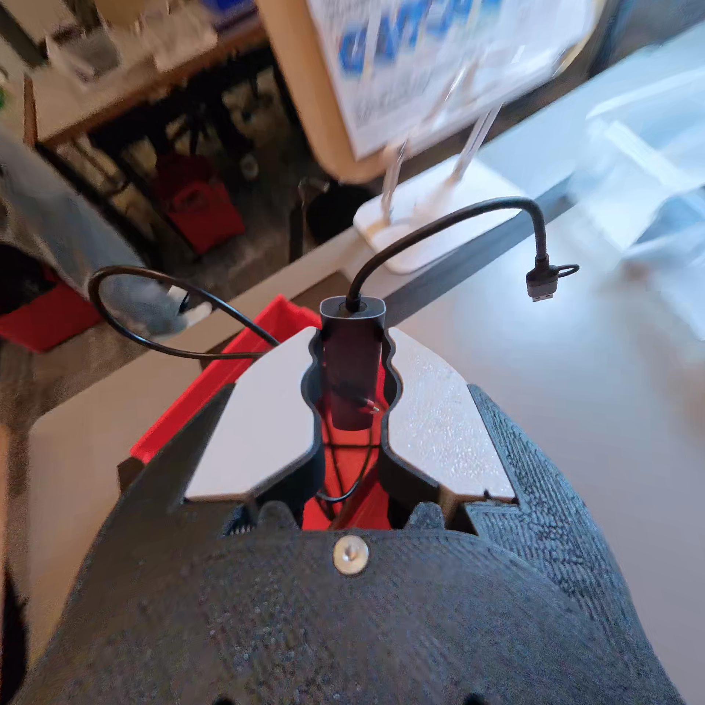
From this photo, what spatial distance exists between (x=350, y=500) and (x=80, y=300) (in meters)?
1.82

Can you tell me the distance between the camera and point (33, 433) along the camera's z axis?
1.441 ft

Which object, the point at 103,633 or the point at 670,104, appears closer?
the point at 103,633

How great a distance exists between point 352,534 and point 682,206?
17.33 inches

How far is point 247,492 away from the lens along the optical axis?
0.06 m

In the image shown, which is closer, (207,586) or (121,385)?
(207,586)

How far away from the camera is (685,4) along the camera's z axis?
1.72m

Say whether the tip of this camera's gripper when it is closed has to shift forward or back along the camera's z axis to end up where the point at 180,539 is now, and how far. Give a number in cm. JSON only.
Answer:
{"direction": "back", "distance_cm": 8.9}

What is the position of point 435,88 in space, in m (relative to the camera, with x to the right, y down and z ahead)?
(0.082, -0.260, 0.291)

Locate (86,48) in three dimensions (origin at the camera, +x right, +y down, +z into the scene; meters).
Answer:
(-0.911, -1.041, 1.012)

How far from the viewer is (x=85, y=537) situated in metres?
0.36

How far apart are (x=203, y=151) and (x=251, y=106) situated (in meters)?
0.54

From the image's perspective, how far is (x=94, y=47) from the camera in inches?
40.09

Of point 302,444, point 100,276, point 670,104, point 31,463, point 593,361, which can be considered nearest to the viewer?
point 302,444

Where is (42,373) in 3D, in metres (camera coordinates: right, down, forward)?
(-1.575, 0.105, 1.502)

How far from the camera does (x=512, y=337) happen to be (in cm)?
36.2

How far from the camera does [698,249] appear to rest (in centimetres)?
29.1

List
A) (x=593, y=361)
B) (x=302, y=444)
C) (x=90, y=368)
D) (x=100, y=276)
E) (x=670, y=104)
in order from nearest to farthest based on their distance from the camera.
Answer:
(x=302, y=444)
(x=100, y=276)
(x=593, y=361)
(x=670, y=104)
(x=90, y=368)

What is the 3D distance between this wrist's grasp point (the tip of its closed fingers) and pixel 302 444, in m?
0.08

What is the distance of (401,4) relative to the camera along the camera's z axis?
0.25 meters

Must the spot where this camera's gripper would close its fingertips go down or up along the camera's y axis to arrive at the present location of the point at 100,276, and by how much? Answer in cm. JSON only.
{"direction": "up", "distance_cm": 4.2}

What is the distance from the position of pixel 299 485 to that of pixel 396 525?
277 mm

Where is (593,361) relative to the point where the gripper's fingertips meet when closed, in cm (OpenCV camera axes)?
(27.1, 2.0, 18.8)

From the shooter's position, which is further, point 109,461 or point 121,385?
point 121,385

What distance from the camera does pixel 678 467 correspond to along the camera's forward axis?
10.92 inches

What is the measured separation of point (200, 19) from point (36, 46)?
2.19m

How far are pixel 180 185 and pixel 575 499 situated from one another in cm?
191.9
